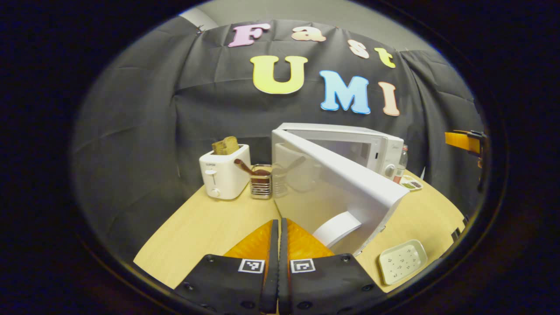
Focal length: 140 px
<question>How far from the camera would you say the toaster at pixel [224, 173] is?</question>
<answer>16.5 inches</answer>
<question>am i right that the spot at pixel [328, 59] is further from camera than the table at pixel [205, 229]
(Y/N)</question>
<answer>Y</answer>
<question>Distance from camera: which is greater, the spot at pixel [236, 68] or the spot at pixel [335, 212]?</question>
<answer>the spot at pixel [236, 68]</answer>
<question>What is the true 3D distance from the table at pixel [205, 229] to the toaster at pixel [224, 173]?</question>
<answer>8.3 inches</answer>
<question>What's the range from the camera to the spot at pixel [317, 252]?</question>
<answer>3.0 inches</answer>
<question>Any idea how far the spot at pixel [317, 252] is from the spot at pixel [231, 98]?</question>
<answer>33.4 inches</answer>
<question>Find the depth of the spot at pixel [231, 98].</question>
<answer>27.7 inches</answer>
